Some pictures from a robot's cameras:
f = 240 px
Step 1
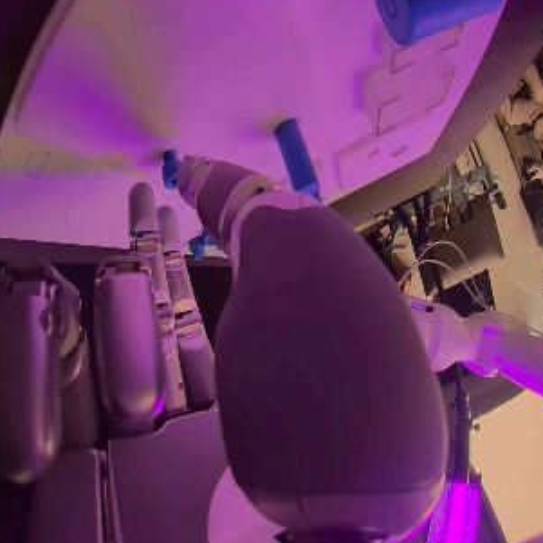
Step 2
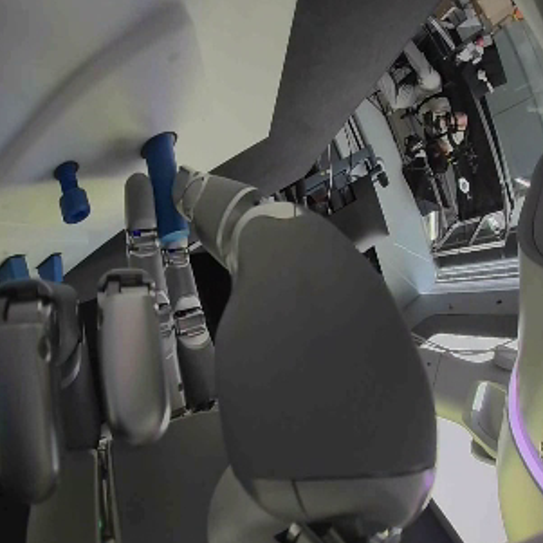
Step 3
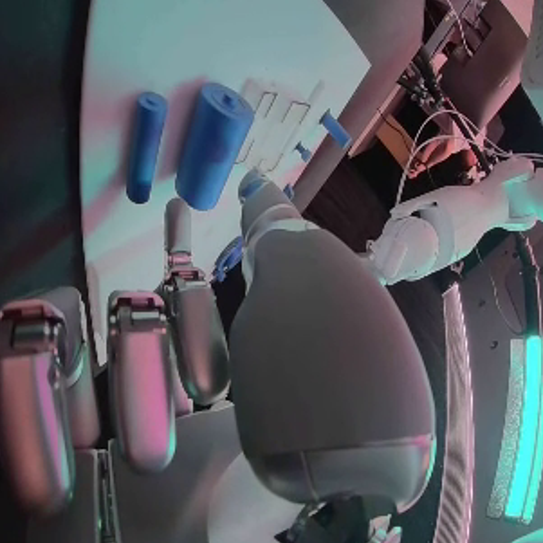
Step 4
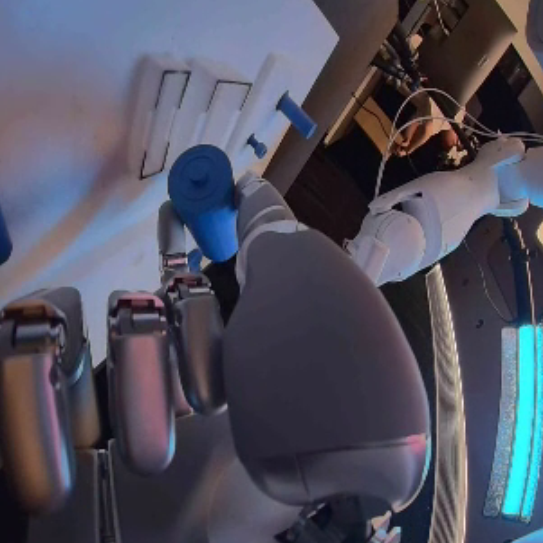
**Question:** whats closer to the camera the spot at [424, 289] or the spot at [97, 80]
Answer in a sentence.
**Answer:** Comparing the spot at [424, 289] and the spot at [97, 80], the smaller distance from the camera belongs to the spot at [97, 80].

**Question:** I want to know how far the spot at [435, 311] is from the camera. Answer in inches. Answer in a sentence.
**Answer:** The spot at [435, 311] appears at a camera distance of 97.1 inches.

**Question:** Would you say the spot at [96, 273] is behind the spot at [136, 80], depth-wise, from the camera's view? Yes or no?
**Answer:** Yes

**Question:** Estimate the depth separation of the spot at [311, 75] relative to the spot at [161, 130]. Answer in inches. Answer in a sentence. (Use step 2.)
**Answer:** The front-to-back separation from the spot at [161, 130] back to the spot at [311, 75] is 2.1 inches.

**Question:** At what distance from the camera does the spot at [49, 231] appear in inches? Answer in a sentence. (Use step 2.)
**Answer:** The spot at [49, 231] has a depth from the camera of 4.2 inches.

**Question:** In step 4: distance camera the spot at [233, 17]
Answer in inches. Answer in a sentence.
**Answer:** The distance between the lens and the spot at [233, 17] is 4.3 inches.

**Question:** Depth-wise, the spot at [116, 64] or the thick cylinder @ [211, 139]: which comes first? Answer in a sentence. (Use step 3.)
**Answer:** Between the spot at [116, 64] and the thick cylinder @ [211, 139], the one that comes first in depth is the spot at [116, 64].

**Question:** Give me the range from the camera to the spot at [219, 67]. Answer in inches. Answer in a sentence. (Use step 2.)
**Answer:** The z-distance from the camera to the spot at [219, 67] is 3.9 inches.

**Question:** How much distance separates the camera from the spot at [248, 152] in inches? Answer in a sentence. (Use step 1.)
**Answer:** In camera coordinates, the spot at [248, 152] has a depth of 6.8 inches.

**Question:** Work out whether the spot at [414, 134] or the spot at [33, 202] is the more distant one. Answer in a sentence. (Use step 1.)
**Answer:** Between the spot at [414, 134] and the spot at [33, 202], the greater distance from the camera belongs to the spot at [414, 134].

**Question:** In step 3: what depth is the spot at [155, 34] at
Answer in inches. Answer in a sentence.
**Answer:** From where the picture was taken, the spot at [155, 34] is about 3.0 inches away.

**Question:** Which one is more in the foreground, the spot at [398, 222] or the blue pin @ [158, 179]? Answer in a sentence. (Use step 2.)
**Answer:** Between the spot at [398, 222] and the blue pin @ [158, 179], the lens is nearest to the blue pin @ [158, 179].

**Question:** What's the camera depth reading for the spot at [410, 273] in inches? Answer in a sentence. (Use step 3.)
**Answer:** From the lens, the spot at [410, 273] is about 14.5 inches away.

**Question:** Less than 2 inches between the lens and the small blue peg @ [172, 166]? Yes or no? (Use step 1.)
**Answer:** No

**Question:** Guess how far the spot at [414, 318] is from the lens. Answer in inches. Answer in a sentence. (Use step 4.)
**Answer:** The distance from the camera to the spot at [414, 318] comes out to 87.7 inches.

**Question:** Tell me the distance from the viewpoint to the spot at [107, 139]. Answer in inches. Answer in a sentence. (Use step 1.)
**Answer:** As far as I can tell, the spot at [107, 139] is 4.0 inches from the camera.

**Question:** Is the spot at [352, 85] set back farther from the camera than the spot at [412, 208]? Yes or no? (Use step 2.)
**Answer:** No

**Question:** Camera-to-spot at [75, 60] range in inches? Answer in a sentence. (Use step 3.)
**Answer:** The z-distance from the camera to the spot at [75, 60] is 2.2 inches.

